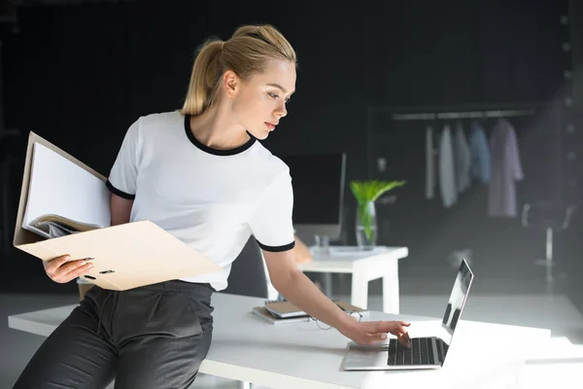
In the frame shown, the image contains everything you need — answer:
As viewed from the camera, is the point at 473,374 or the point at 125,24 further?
the point at 125,24

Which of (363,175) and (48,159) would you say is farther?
(363,175)

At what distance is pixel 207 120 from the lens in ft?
5.89

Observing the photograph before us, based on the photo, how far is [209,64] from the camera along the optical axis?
72.4 inches

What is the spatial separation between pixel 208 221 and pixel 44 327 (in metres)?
0.56

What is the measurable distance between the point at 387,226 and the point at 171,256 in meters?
6.21

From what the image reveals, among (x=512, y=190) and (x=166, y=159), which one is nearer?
(x=166, y=159)

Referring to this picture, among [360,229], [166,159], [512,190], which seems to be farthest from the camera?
[512,190]

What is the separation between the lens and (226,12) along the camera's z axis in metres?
7.58

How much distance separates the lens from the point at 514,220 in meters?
7.50

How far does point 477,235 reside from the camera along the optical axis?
297 inches

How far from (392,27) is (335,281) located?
9.09ft

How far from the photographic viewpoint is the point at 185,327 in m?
1.57

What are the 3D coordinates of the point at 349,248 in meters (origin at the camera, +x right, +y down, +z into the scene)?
(0.29, 0.27, 3.55)

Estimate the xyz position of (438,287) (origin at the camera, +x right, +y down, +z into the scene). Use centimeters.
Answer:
(132, 83, 645)

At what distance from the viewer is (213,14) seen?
7605 mm

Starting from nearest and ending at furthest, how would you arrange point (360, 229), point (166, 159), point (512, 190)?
1. point (166, 159)
2. point (360, 229)
3. point (512, 190)

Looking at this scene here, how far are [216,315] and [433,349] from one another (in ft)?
2.24

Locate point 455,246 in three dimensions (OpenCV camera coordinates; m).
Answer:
(1.72, 0.55, 7.57)

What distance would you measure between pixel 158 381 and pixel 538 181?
6.68 meters

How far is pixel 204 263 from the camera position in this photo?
4.99 feet

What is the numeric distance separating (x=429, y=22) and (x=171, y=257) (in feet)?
21.4

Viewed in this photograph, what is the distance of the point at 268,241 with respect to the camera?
1744 millimetres
